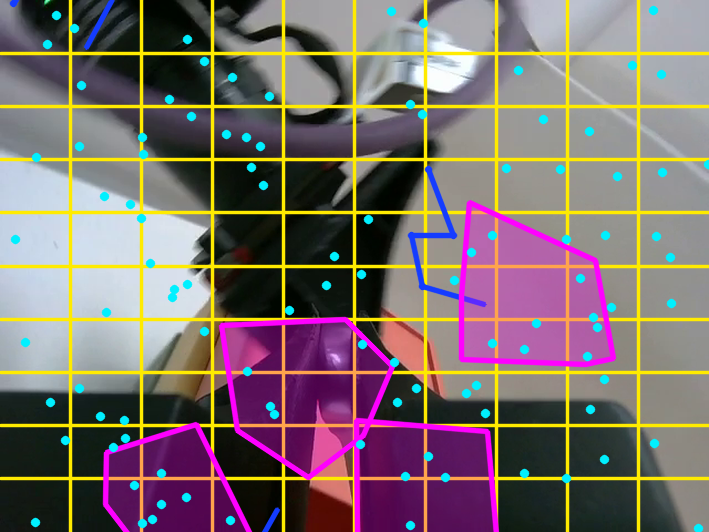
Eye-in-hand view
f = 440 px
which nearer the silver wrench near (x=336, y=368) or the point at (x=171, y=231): The silver wrench near (x=336, y=368).
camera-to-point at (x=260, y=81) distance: 18.0 centimetres.
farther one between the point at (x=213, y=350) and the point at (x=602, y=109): The point at (x=602, y=109).
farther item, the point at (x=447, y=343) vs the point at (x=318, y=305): The point at (x=447, y=343).
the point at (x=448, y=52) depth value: 19.9 centimetres.
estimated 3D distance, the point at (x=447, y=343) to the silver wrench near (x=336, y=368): 53.8 centimetres.
